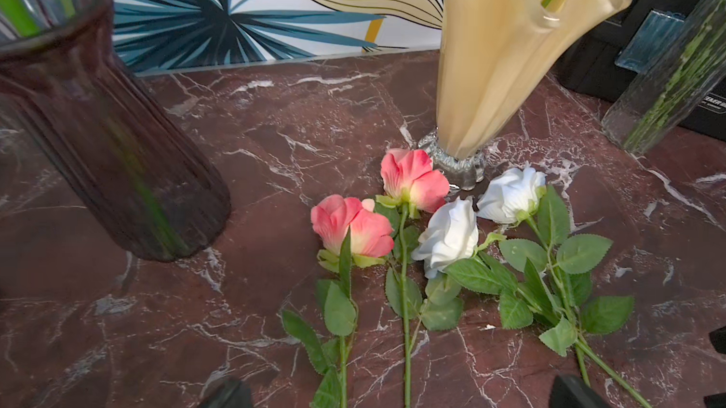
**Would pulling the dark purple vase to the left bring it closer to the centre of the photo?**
no

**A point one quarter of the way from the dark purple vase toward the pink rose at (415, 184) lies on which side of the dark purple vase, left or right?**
right

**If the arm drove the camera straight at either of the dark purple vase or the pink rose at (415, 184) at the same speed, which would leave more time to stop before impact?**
the pink rose

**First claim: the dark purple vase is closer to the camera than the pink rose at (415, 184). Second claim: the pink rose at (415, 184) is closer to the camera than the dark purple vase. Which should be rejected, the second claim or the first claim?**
the second claim

